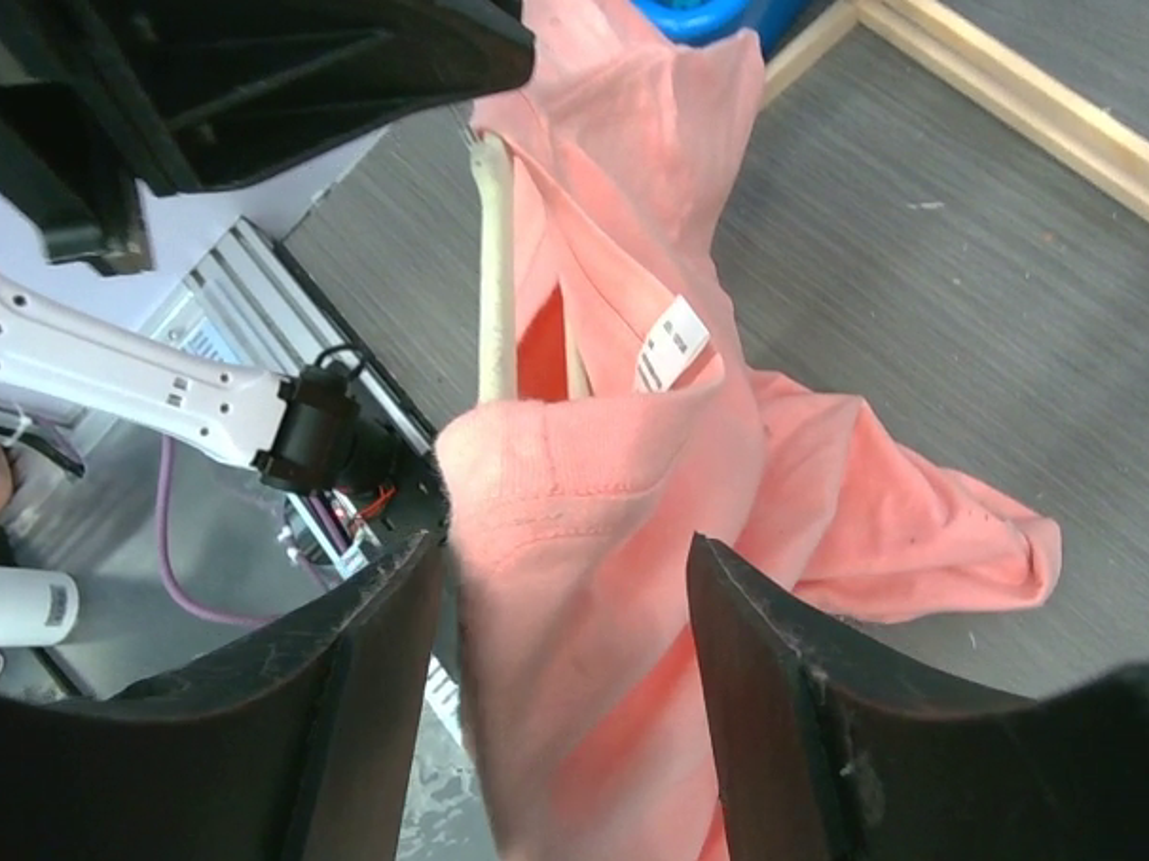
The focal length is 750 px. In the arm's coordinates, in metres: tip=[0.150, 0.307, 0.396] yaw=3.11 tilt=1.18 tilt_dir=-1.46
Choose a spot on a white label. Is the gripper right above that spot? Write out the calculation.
White label: pixel (677, 340)
Spot straight below the gripper: (560, 552)
Offset right in the image ≈ 0.019 m
Offset up in the image ≈ 0.060 m
Image right, in the arm's axes = (cos(yaw), sin(yaw)) = (cos(3.11), sin(3.11)) = (-1.000, 0.032)
Image up, in the arm's axes = (-sin(yaw), cos(yaw)) = (-0.032, -1.000)
Move = offset right · image right + offset up · image up = 0.019 · (-1.000, 0.032) + 0.060 · (-0.032, -1.000) = (-0.021, -0.059) m
New position = tip + move = (0.150, 0.307) + (-0.021, -0.059) = (0.129, 0.248) m
Distance to move = √((-0.021)² + (-0.059)²) = 0.063 m
Lined up (within 0.02 m)? 0.063 ≥ 0.02, so no
